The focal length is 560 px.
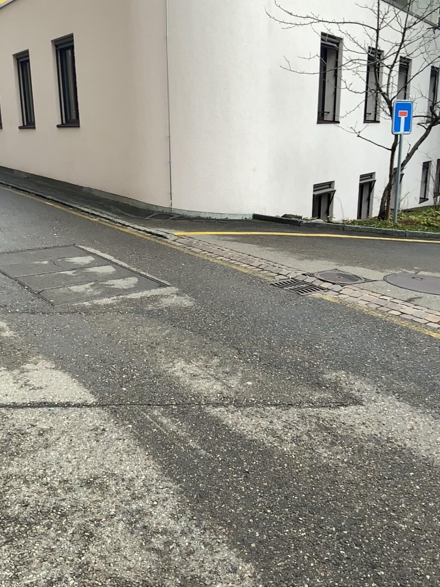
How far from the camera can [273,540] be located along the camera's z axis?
7.09ft

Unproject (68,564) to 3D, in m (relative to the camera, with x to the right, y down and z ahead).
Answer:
(-0.54, 0.97, 2.00)

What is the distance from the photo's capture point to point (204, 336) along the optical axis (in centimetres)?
418

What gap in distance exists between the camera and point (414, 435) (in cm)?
294

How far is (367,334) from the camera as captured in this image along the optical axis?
4422 mm

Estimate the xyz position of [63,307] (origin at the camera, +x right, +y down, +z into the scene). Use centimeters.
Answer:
(-132, 12, 469)

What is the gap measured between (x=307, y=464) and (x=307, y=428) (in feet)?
1.12

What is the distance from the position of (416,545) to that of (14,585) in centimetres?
149

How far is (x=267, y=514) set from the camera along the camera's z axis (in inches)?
90.6

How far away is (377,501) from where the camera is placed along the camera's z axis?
242 cm

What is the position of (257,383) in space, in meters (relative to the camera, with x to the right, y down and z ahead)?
(0.23, 0.56, 3.47)

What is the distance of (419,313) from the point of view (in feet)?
16.4

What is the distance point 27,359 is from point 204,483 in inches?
67.2

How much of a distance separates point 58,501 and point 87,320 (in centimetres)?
221

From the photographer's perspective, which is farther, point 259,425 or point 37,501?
point 259,425

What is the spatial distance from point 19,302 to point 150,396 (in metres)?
2.08

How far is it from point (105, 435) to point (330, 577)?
129 cm

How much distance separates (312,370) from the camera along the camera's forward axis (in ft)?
12.1

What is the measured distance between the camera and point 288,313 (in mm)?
4861
